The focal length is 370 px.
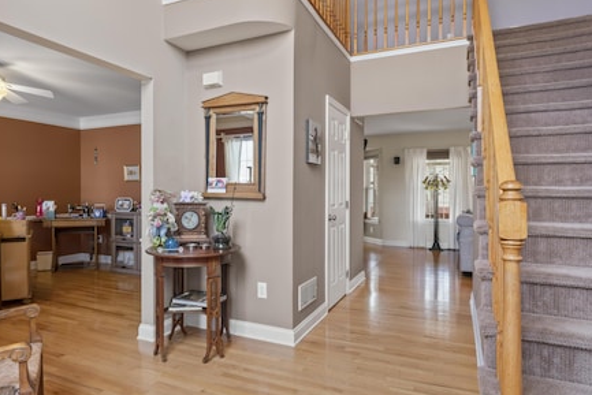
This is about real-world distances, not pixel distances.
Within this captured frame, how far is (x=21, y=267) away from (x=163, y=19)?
310 cm

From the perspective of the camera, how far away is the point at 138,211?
5.67 m

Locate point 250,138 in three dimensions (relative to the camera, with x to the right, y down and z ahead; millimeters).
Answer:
(-377, -474, 2986)

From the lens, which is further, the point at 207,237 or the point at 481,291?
the point at 207,237

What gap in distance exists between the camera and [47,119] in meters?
6.04

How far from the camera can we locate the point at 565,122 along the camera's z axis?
2636mm

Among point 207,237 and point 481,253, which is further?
point 207,237

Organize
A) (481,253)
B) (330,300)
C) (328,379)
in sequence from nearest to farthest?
(481,253), (328,379), (330,300)

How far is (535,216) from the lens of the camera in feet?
7.13

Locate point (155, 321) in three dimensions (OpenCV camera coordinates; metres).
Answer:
(-1.09, 0.95, 2.77)

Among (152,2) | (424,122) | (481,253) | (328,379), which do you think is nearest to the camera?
(481,253)

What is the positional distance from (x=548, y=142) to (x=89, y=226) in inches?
251

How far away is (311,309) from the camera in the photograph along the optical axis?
3.23 meters

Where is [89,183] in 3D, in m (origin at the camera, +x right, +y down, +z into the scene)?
(-3.83, -0.25, 6.59)

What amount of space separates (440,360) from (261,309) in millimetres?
1338

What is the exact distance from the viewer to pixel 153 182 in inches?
112

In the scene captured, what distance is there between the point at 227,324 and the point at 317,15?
8.94 feet

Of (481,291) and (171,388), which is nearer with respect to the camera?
(481,291)

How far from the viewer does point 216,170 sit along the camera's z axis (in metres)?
3.09

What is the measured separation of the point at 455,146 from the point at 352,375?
251 inches

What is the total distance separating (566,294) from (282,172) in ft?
6.09

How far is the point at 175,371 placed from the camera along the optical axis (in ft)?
7.88

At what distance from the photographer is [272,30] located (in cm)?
281
